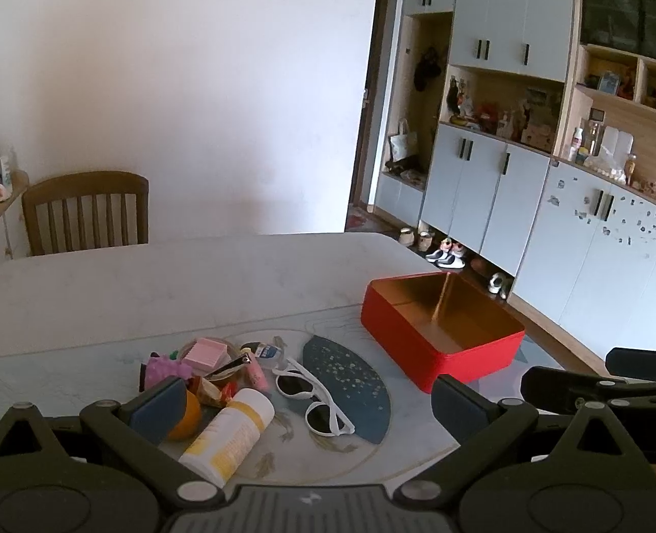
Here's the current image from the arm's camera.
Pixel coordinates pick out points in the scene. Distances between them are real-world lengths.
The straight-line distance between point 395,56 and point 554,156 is 169 centimetres.
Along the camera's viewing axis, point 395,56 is 287 centimetres out.
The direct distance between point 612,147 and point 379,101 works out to 198 centimetres.
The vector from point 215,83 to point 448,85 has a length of 199 centimetres.
